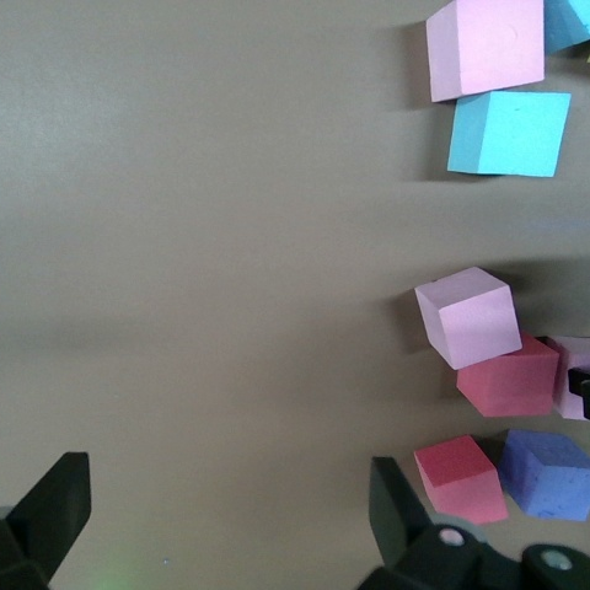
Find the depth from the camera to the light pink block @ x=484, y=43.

Approximately 33.3 cm

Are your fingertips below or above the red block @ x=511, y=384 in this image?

Below

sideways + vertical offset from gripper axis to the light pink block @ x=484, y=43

Right by 16.8 cm, up by 22.8 cm

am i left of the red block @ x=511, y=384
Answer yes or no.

Yes

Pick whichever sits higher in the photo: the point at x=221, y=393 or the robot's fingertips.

The point at x=221, y=393

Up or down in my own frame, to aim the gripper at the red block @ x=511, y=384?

Down

